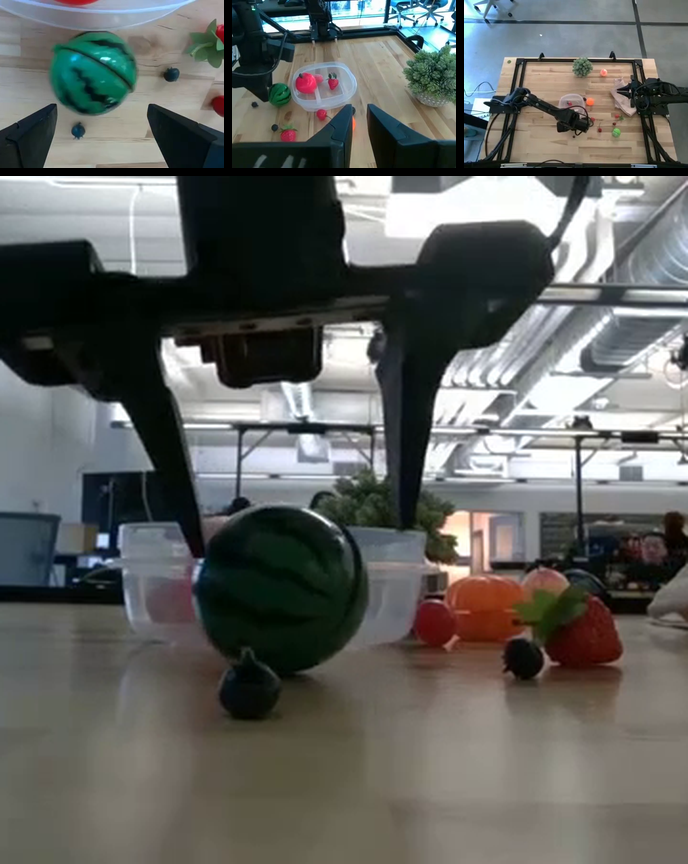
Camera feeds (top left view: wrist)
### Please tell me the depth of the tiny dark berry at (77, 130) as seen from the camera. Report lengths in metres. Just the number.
0.165

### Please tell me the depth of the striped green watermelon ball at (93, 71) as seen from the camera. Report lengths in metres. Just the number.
0.092

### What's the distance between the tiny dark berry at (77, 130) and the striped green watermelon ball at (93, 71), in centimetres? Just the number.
9.4

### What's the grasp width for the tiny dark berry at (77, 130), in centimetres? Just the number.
1.5

